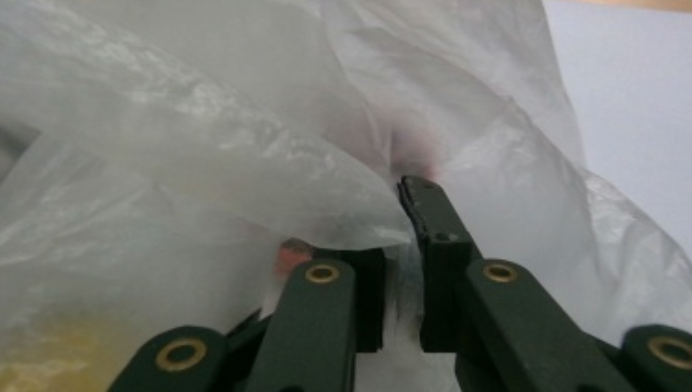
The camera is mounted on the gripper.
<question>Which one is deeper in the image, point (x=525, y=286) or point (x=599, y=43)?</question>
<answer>Point (x=599, y=43)</answer>
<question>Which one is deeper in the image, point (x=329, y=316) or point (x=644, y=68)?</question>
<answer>Point (x=644, y=68)</answer>
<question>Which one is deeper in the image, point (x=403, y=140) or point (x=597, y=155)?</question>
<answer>Point (x=597, y=155)</answer>
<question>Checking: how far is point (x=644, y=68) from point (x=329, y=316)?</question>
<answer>Around 29.2 centimeters</answer>
